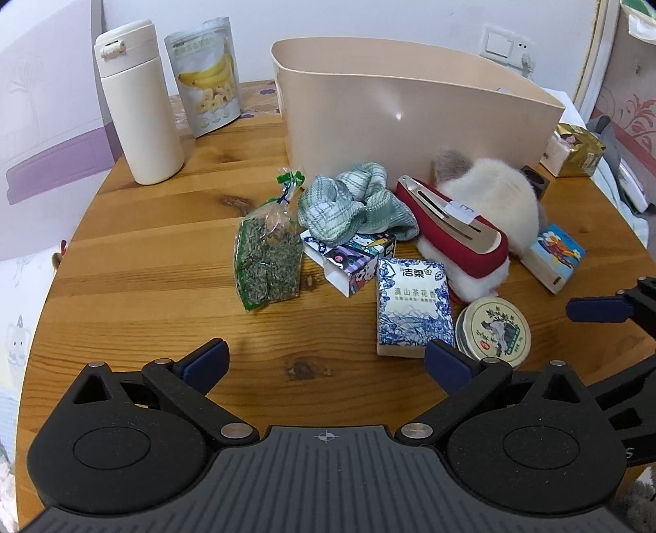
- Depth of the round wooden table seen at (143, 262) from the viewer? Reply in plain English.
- Roughly 22.5 cm.
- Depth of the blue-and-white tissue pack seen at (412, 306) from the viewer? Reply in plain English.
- Roughly 17.8 cm.
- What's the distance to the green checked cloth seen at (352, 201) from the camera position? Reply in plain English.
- Around 20.7 cm.
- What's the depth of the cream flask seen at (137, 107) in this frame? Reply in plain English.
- The camera is 22.1 cm from the cream flask seen at (137, 107).
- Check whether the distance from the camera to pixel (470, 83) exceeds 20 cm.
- yes
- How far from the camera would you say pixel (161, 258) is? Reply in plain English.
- Roughly 22.7 cm from the viewpoint.
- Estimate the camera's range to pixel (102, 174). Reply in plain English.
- The camera is 47.8 cm from pixel (102, 174).
